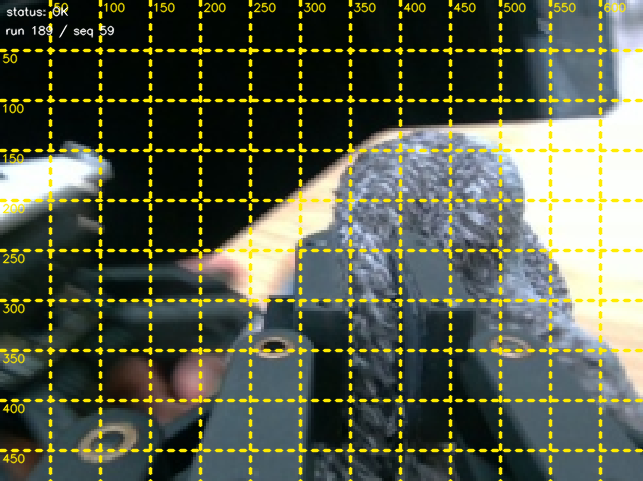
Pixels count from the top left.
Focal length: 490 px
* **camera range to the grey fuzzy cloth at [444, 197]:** 5.5 inches
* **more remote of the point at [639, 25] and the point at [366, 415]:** The point at [639, 25]
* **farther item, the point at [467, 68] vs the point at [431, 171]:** The point at [467, 68]
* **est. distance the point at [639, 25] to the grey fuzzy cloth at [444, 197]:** 128.8 inches
